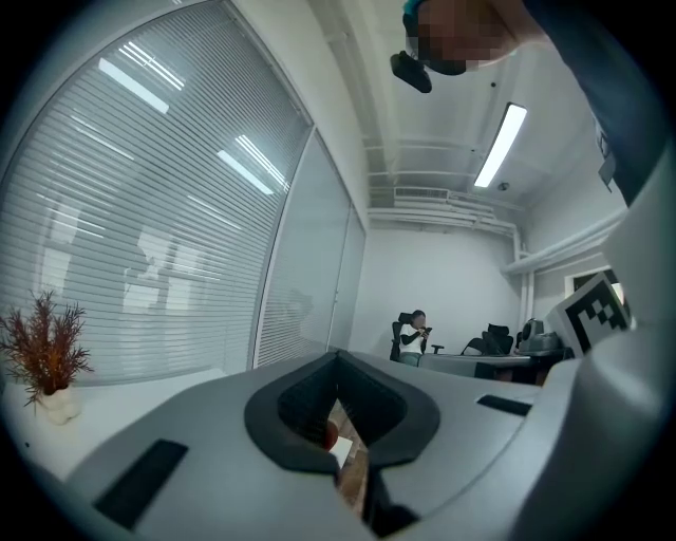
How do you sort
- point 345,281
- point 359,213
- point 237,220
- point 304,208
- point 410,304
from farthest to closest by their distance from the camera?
point 410,304, point 359,213, point 345,281, point 304,208, point 237,220

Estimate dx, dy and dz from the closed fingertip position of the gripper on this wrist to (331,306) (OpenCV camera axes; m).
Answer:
(-0.095, 0.346, 1.605)

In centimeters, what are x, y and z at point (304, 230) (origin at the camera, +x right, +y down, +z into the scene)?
(-24.3, -28.2, 109.6)

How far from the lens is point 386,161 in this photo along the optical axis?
2.276 metres

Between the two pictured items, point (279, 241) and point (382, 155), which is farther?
point (382, 155)

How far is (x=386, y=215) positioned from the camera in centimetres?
276.7

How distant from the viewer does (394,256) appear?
2.864 metres

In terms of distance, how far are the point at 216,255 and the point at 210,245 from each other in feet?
0.144

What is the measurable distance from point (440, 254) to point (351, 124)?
2.582m

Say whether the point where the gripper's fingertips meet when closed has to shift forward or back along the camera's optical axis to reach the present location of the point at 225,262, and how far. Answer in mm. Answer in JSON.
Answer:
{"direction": "forward", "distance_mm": 470}

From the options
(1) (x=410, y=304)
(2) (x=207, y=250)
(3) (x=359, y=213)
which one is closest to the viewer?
(2) (x=207, y=250)

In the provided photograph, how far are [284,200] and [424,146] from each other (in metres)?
2.328

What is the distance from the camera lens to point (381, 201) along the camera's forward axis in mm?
2963

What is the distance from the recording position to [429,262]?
2.690 metres

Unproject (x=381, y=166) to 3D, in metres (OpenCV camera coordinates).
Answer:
(0.780, -1.907, 2.560)

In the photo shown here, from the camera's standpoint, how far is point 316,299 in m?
1.365

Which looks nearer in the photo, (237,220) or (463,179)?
(237,220)

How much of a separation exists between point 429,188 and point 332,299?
2266 millimetres

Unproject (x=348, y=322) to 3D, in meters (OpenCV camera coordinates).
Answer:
(0.140, 0.821, 2.425)

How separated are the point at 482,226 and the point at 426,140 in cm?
181.7

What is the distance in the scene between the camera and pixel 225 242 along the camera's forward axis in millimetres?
568

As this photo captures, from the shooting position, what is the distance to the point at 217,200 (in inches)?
19.66

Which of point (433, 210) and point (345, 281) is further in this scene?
point (433, 210)

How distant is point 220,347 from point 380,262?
8.896ft

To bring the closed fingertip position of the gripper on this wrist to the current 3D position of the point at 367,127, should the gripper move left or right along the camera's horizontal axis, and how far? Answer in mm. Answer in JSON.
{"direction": "right", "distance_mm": 415}

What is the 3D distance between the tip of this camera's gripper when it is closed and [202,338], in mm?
695

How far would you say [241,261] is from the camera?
25.75 inches
